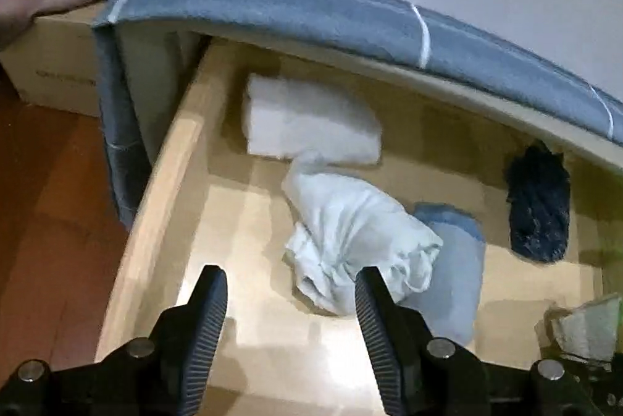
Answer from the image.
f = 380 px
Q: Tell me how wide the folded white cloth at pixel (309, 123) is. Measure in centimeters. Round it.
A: 5
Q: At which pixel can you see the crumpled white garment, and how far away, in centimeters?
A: (351, 229), 20 cm
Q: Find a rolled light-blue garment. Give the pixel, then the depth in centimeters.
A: (451, 277), 19 cm
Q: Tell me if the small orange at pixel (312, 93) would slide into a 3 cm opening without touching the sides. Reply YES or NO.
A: Can't see any small orange
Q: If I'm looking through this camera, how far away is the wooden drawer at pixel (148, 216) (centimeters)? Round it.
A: 17
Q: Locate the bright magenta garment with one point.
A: Can't see any bright magenta garment
